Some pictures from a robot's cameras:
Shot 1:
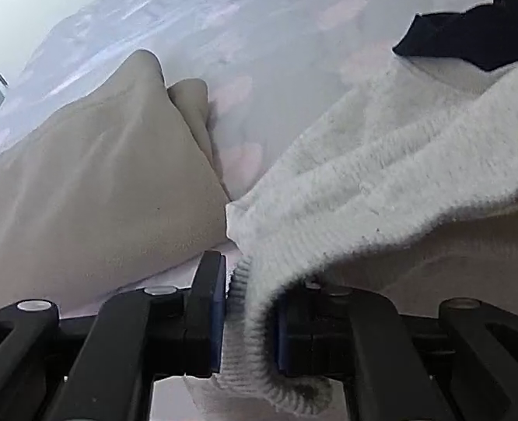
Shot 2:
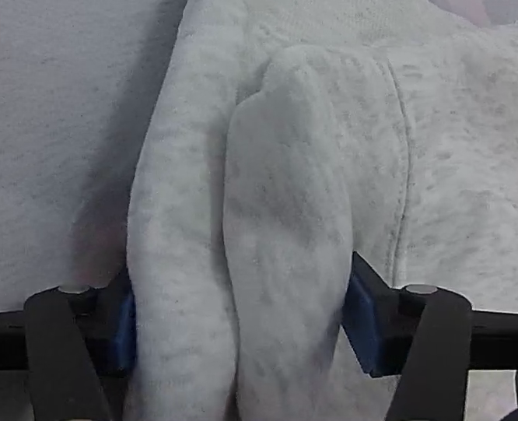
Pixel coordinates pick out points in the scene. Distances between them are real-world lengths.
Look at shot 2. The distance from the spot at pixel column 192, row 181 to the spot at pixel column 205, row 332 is 3 cm.
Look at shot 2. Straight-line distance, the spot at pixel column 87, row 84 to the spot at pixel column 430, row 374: 11 cm.
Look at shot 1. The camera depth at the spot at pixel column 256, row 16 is 82 cm.
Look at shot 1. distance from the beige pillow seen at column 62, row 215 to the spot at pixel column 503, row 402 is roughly 48 cm
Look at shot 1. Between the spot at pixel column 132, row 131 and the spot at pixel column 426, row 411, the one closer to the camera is the spot at pixel column 426, row 411.
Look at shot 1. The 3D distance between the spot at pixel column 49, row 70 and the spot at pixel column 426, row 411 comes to 130 cm.
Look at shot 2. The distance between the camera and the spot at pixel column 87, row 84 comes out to 14 cm.
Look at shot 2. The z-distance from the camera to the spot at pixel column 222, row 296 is 12 cm.
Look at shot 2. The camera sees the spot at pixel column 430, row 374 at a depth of 7 cm.
